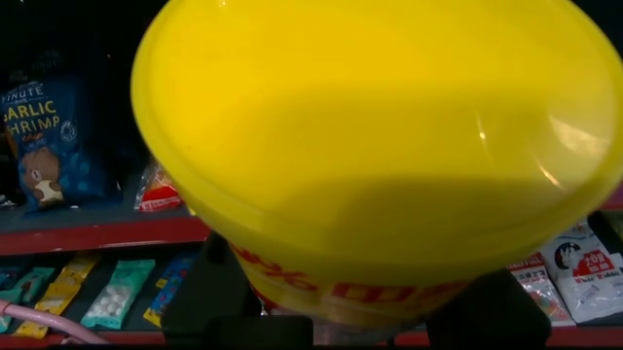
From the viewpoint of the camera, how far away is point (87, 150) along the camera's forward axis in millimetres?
518

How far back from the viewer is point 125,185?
0.563 m

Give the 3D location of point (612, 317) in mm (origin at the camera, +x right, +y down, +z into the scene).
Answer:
(573, 262, 596)

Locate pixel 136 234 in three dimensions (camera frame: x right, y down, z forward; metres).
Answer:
(-0.269, 0.084, 0.477)

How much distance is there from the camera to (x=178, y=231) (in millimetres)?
458

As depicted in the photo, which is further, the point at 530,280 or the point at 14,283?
the point at 14,283

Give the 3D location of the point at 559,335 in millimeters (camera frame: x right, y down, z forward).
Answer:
(476, 301, 600)

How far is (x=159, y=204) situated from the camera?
0.476 meters

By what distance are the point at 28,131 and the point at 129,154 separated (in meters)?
0.157

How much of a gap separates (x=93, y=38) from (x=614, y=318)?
1.117 metres

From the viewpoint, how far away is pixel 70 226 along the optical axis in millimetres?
509

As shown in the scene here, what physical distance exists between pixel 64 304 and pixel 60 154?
1.967ft

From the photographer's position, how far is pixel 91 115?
0.539 m

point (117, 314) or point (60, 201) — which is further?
point (117, 314)

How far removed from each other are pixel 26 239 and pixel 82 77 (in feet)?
0.962

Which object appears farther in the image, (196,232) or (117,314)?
(117,314)

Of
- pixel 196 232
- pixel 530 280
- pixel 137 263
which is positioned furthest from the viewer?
pixel 137 263

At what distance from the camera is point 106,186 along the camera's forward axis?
532 millimetres

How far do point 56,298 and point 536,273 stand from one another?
4.003 ft

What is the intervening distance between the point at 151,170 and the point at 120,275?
0.557m

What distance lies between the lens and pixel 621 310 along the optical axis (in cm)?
59.7

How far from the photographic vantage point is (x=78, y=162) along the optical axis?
0.506 m

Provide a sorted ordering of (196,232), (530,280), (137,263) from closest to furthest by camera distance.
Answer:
(196,232) → (530,280) → (137,263)
